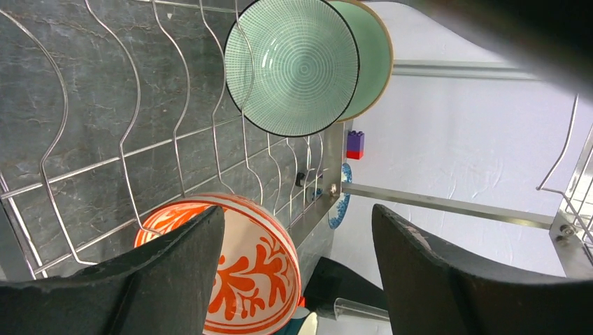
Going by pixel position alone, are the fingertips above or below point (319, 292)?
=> In the picture, the fingertips are above point (319, 292).
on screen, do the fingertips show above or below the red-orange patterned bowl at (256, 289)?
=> The fingertips appear above the red-orange patterned bowl at (256, 289) in the photo.
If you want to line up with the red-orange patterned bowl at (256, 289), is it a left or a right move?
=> Confirmed: left.
